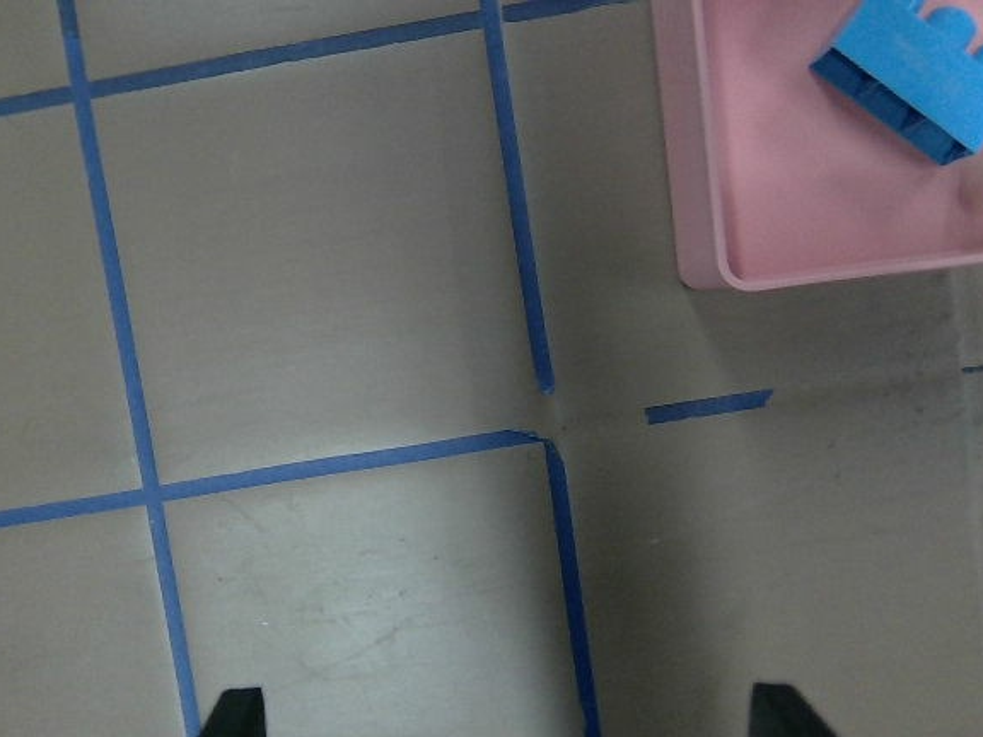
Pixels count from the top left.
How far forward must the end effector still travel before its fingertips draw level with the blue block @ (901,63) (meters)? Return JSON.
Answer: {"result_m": 0.273}
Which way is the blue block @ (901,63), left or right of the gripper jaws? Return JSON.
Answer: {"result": "right"}
